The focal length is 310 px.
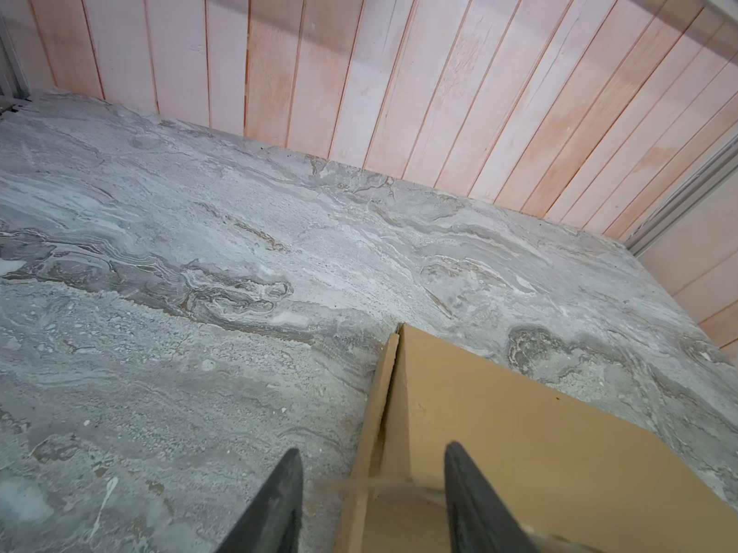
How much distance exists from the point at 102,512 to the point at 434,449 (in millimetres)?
197

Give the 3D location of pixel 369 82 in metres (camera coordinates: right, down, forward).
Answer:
(0.001, -0.279, 0.486)

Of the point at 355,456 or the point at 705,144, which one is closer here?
the point at 355,456

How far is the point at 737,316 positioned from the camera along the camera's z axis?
1.949ft

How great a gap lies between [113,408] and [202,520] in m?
0.10

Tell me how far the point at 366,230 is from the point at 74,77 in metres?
0.44

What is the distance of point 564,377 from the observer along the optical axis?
0.38m

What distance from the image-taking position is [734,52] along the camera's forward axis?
0.52 metres

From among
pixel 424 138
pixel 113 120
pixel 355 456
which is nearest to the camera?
pixel 355 456

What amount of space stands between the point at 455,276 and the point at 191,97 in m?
0.46

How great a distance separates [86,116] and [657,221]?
109.1 cm

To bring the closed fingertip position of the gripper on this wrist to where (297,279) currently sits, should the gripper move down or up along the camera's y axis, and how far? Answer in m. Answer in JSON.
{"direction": "up", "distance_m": 0.049}

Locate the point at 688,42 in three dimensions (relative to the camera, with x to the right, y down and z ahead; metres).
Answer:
(0.515, -0.353, 0.503)

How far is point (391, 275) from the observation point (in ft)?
1.30

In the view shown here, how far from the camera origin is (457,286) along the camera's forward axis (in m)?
0.43

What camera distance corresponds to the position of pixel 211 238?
344 mm

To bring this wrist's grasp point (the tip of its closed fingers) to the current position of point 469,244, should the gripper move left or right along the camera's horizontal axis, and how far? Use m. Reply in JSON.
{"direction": "right", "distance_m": 0.165}

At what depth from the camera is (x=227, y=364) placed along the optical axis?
259 millimetres

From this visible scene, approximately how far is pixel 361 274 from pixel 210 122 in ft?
1.13

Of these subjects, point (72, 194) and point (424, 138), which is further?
point (424, 138)

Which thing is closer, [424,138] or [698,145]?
[424,138]

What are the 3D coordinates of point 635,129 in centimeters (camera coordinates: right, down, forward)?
(50.5, -26.1, 58.8)

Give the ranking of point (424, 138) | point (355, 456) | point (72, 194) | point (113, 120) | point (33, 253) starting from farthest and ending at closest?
1. point (424, 138)
2. point (113, 120)
3. point (72, 194)
4. point (33, 253)
5. point (355, 456)

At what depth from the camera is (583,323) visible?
46.8cm

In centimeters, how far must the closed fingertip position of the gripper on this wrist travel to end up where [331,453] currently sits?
16.7

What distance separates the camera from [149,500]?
0.622ft

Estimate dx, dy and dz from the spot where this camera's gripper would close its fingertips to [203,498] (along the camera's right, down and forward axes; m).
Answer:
(-0.107, 0.081, 0.106)
